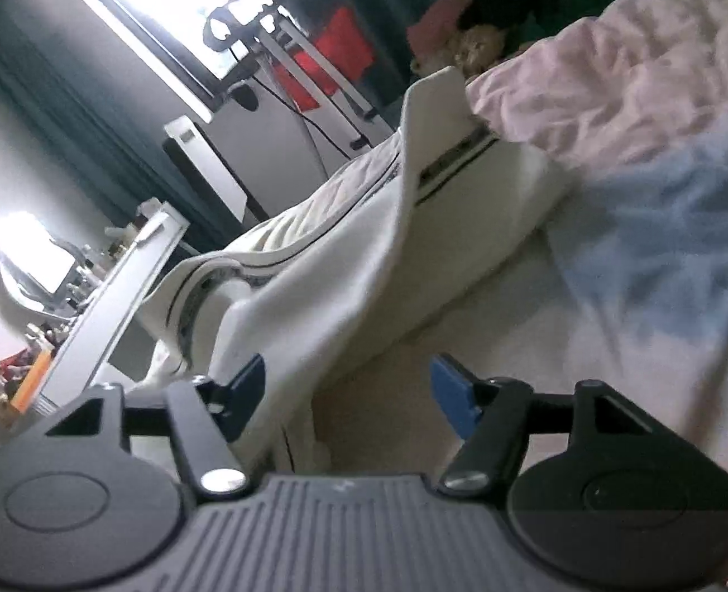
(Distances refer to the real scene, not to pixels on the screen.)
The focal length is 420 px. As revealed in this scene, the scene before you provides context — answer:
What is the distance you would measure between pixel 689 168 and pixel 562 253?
0.113m

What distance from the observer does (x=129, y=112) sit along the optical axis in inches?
58.29

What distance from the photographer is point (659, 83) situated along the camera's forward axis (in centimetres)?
25.6

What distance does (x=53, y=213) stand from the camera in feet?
4.935

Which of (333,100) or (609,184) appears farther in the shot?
(333,100)

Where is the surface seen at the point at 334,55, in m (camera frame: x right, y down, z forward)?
(-0.076, -0.646, 0.985)

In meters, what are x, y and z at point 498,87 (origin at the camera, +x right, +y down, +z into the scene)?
(0.152, -0.228, 0.403)

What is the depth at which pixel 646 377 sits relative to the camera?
0.165 m

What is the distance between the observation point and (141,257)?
1.499 metres

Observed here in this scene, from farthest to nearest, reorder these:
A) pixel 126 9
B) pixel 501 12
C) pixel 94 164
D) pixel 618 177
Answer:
pixel 94 164
pixel 126 9
pixel 501 12
pixel 618 177

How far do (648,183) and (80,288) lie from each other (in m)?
1.914

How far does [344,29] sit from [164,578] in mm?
1170

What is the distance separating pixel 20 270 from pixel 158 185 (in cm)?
74.9

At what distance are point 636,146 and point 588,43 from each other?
17.9 centimetres

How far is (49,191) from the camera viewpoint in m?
1.509

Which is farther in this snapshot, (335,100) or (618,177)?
(335,100)

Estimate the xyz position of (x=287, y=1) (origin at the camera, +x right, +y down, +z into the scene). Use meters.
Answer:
(-0.242, -0.951, 1.088)

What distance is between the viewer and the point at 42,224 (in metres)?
1.445

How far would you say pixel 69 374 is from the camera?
1.063 m

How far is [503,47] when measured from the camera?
90.7 centimetres

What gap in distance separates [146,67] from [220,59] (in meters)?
0.325

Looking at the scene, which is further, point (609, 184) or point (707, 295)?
point (609, 184)

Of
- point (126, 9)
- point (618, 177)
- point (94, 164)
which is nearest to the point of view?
point (618, 177)
